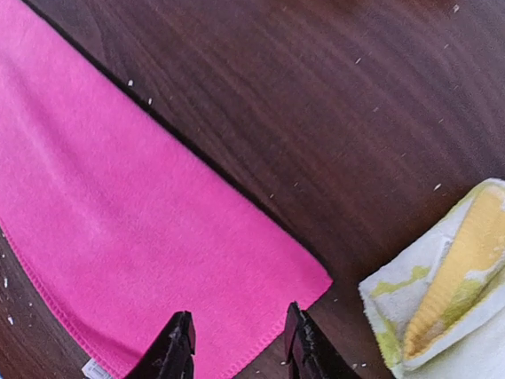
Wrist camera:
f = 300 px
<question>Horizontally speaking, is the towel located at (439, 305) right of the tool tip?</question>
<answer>Yep.</answer>
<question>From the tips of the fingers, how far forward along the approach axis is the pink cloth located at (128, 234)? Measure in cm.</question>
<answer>8.6 cm or so.</answer>
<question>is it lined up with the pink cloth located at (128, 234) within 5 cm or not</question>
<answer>Nope.</answer>
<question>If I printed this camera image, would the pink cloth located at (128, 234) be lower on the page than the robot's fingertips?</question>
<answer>Nope.</answer>
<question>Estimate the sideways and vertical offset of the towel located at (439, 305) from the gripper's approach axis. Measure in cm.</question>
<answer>To center the towel located at (439, 305) on the tool axis, the gripper moves 11.1 cm right and 3.6 cm down.</answer>
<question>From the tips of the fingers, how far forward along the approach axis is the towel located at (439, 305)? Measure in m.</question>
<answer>0.023 m along the approach axis.</answer>
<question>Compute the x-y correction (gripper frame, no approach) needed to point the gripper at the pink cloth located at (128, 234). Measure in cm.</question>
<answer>Move the gripper 7.1 cm left and 2.8 cm down.</answer>
